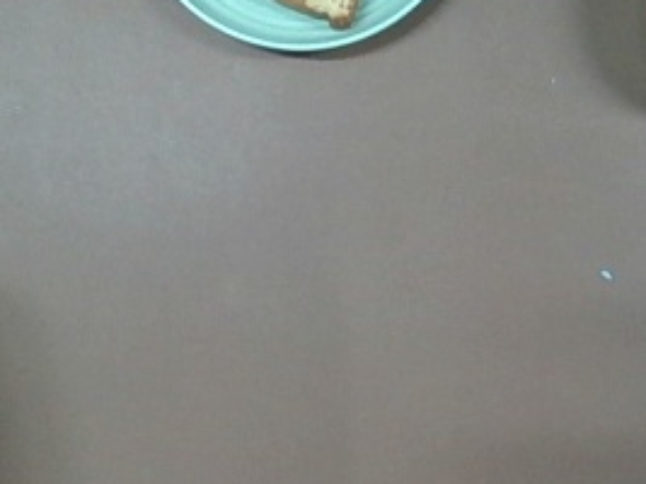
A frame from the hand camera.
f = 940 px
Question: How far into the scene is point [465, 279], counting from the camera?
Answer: roughly 56.6 centimeters

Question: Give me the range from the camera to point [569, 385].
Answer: roughly 56.2 centimeters

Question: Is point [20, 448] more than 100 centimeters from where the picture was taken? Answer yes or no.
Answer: no

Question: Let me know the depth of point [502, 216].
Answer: roughly 56.3 centimeters

